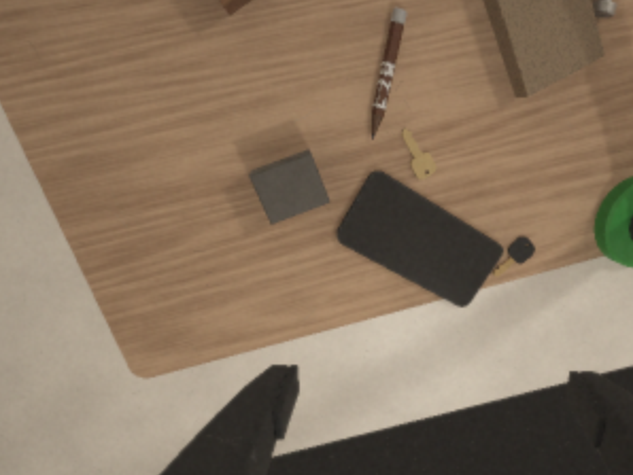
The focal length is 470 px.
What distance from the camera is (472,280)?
0.421 meters

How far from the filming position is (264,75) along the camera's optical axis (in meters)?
0.379

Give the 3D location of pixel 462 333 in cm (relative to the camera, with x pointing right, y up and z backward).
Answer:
(14.7, -9.8, -44.6)

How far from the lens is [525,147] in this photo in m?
0.401

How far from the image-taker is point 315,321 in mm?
432

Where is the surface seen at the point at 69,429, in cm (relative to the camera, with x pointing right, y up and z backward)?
(-22.0, -17.6, -44.7)

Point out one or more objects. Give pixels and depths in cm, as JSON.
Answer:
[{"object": "block", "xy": [289, 187], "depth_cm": 36.5}, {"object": "pencil", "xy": [387, 68], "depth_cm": 37.1}, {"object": "box", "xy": [542, 11], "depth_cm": 35.2}, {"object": "phone", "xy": [419, 240], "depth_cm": 40.9}, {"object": "key", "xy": [419, 157], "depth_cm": 39.6}]

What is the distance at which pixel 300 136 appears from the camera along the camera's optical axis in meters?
0.391

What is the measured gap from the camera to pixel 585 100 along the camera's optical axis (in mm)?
393

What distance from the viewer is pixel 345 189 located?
0.403 metres

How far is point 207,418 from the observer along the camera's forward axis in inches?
17.84
